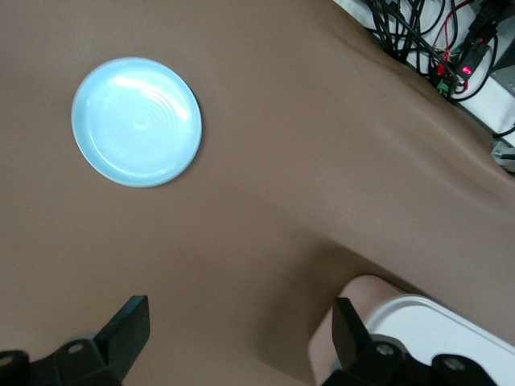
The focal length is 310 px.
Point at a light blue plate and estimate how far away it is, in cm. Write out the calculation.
Location: (137, 124)
Opposite edges: (72, 122), (200, 122)
Apparent size = 200 - 72 = 128 px
Real size ≈ 18.5 cm
Depth = focal length · real size / apparent size = 310 · 18.5 / 128 = 44.8 cm
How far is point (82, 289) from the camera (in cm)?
50.4
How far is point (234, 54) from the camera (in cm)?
47.5
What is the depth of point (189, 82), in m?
0.474
